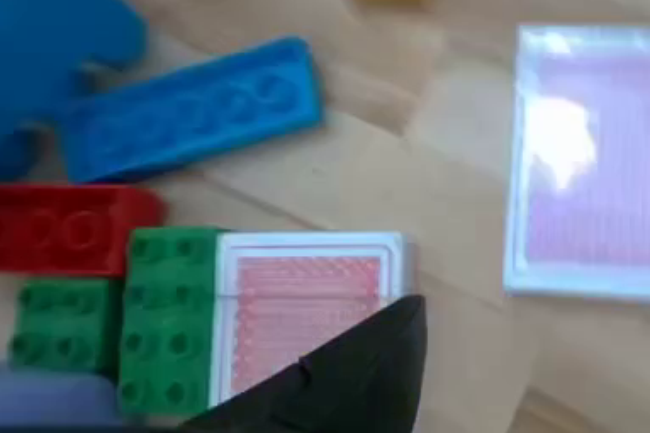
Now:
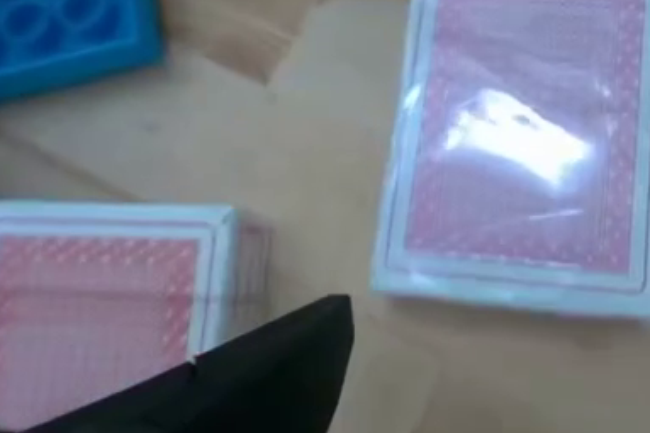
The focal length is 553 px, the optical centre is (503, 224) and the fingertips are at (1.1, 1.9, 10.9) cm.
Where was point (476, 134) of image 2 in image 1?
[569, 177]
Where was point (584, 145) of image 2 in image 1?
[646, 181]
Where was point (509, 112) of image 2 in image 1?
[592, 160]
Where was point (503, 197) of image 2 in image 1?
[590, 220]
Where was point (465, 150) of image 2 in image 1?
[563, 188]
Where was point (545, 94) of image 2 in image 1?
[616, 146]
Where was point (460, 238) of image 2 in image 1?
[563, 250]
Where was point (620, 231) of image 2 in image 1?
out of view
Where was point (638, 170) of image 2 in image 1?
out of view
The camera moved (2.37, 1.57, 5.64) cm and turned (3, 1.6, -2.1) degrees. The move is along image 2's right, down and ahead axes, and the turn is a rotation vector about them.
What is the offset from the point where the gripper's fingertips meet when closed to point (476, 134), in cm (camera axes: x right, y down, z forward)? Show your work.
Same point in image 1: (569, 177)
Lens distortion: small
Corrected for the turn = (569, 177) rotated by (-3, -1.6, 2.1) degrees = (554, 208)
Shift in x = 554 − 476 = 78 px
Pixels from centre = 554 − 503 = 51 px
Depth = (focal length × move right − pixels from centre × move ahead) ÷ shift = (553 × 2.37 − 51 × 5.64) ÷ 78 = (1310.61 − 287.64) ÷ 78 = 1022.97 ÷ 78 = 13.1 cm
Right of the camera = (x − centre x) × depth ÷ focal length = (476 − 503) × 13.1 ÷ 553 = -0.6 cm
Down from the camera = (y − centre y) × depth ÷ focal length = (134 − 224) × 13.1 ÷ 553 = -2.1 cm
From the fingertips = (right, down, depth) − fingertips = (-0.6, -2.1, 13.1) − (1.1, 1.9, 10.9) = (-1.7, -4.0, 2.2) cm
Between the fingers? no
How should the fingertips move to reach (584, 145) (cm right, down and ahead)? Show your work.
Same point in image 1: (646, 181)
Lens distortion: small
Corrected for the turn = (646, 181) rotated by (-3, -1.6, 2.1) degrees = (630, 215)
Shift in y = 215 − 145 = 70 px
Pixels from centre = 215 − 224 = -9 px
Depth = (focal length × move down − pixels from centre × move ahead) ÷ shift = (553 × 1.57 − (-9) × 5.64) ÷ 70 = (868.21 − (-50.76)) ÷ 70 = 918.97 ÷ 70 = 13.1 cm
Right of the camera = (x − centre x) × depth ÷ focal length = (584 − 503) × 13.1 ÷ 553 = 1.9 cm
Down from the camera = (y − centre y) × depth ÷ focal length = (145 − 224) × 13.1 ÷ 553 = -1.9 cm
From the fingertips = (right, down, depth) − fingertips = (1.9, -1.9, 13.1) − (1.1, 1.9, 10.9) = (0.8, -3.8, 2.2) cm
Between the fingers? no
